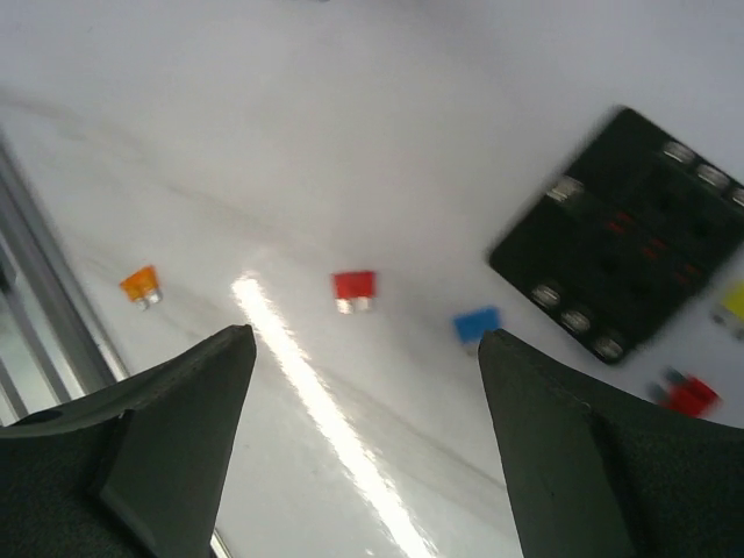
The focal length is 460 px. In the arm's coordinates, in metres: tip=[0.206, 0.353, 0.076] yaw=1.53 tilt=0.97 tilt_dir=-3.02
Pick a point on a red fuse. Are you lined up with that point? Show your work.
Red fuse: at (355, 287)
Spot straight below the gripper: (395, 331)
Offset right in the image ≈ -0.018 m
Offset up in the image ≈ 0.020 m
Image right, in the arm's axes = (cos(yaw), sin(yaw)) = (cos(1.53), sin(1.53)) = (0.041, 0.999)
Image up, in the arm's axes = (-sin(yaw), cos(yaw)) = (-0.999, 0.041)
Move = offset right × image right + offset up × image up = -0.018 × (0.041, 0.999) + 0.020 × (-0.999, 0.041) = (-0.021, -0.017) m
New position = tip + move = (0.206, 0.353) + (-0.021, -0.017) = (0.185, 0.336) m
Distance to move = √((-0.021)² + (-0.017)²) = 0.027 m
Lined up (within 0.02 m)? 0.027 ≥ 0.02, so no
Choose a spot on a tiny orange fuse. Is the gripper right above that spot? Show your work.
Tiny orange fuse: at (141, 285)
Spot straight below the gripper: (395, 331)
Offset right in the image ≈ -0.136 m
Offset up in the image ≈ 0.024 m
Image right, in the arm's axes = (cos(yaw), sin(yaw)) = (cos(1.53), sin(1.53)) = (0.041, 0.999)
Image up, in the arm's axes = (-sin(yaw), cos(yaw)) = (-0.999, 0.041)
Move = offset right × image right + offset up × image up = -0.136 × (0.041, 0.999) + 0.024 × (-0.999, 0.041) = (-0.030, -0.135) m
New position = tip + move = (0.206, 0.353) + (-0.030, -0.135) = (0.176, 0.218) m
Distance to move = √((-0.030)² + (-0.135)²) = 0.138 m
Lined up (within 0.02 m)? 0.138 ≥ 0.02, so no
